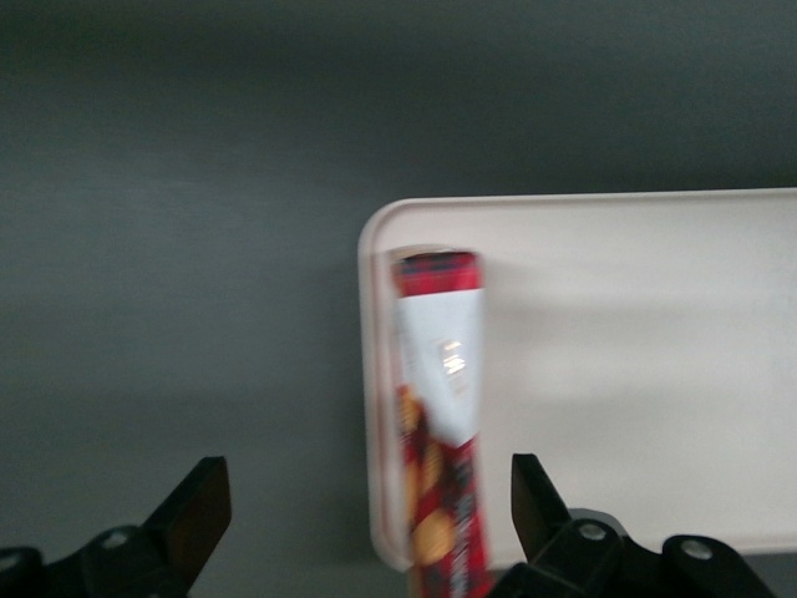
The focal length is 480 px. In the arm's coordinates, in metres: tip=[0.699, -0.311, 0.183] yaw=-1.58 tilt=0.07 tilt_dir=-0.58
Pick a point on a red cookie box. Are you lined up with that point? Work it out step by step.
Red cookie box: pixel (438, 411)
Where the gripper would land: (373, 357)
Gap right in the picture: about 0.033 m
Gap up in the picture: about -0.009 m
Picture right, in the arm's axes = (cos(yaw), sin(yaw)) = (cos(-1.58), sin(-1.58)) = (-0.009, -1.000)
Picture up, in the arm's axes = (-sin(yaw), cos(yaw)) = (1.000, -0.009)
Move = gap right * picture right + gap up * picture up = 0.033 * (-0.009, -1.000) + (-0.009) * (1.000, -0.009) = (-0.009, -0.033) m
Goal = tip + move = (0.699, -0.311) + (-0.009, -0.033) = (0.690, -0.344) m
Distance to move = sqrt((-0.009)^2 + (-0.033)^2) = 0.034 m
Lined up (within 0.02 m)? 0.034 >= 0.02, so no
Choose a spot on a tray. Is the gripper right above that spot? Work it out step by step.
Tray: pixel (624, 373)
Where the gripper would land: (373, 357)
Gap right in the picture: about 0.179 m
Gap up in the picture: about -0.018 m
Picture right, in the arm's axes = (cos(yaw), sin(yaw)) = (cos(-1.58), sin(-1.58)) = (-0.009, -1.000)
Picture up, in the arm's axes = (-sin(yaw), cos(yaw)) = (1.000, -0.009)
Move = gap right * picture right + gap up * picture up = 0.179 * (-0.009, -1.000) + (-0.018) * (1.000, -0.009) = (-0.020, -0.179) m
Goal = tip + move = (0.699, -0.311) + (-0.020, -0.179) = (0.679, -0.490) m
Distance to move = sqrt((-0.020)^2 + (-0.179)^2) = 0.180 m
Lined up (within 0.02 m)? 0.180 >= 0.02, so no
